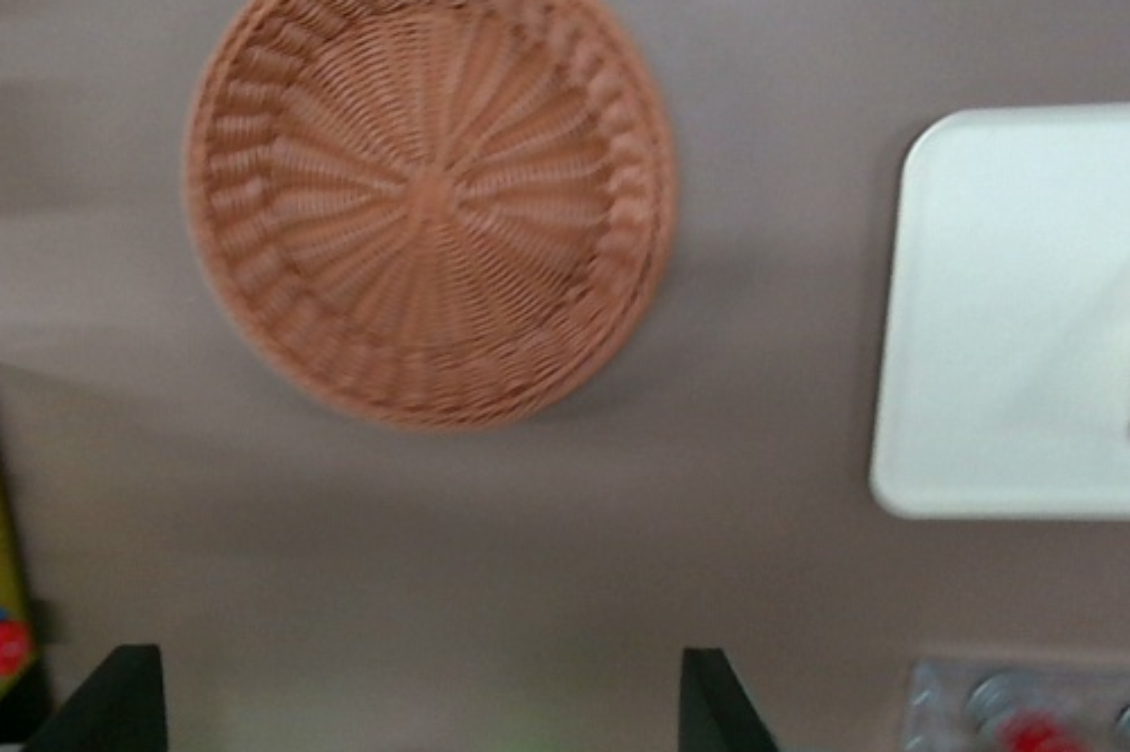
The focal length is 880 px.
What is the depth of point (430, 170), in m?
0.553
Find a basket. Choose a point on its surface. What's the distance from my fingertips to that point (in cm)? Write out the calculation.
Where the fingertips would meet: at (429, 660), depth: about 16.3 cm
Basket: at (428, 177), depth: about 55.5 cm
Forward = object depth - fingertip depth = 55.5 - 16.3 = 39.2 cm
Right of the fingertips: about -3.0 cm
Down from the fingertips: about -18.1 cm
Straight-line distance = sqrt(forward^2 + right^2 + down^2) = sqrt(39.2^2 + (-3.0)^2 + (-18.1)^2) = 43.3 cm
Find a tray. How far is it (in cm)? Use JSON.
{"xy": [1009, 324], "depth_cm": 55.9}
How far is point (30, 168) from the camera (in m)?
0.594
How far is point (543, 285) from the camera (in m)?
0.569
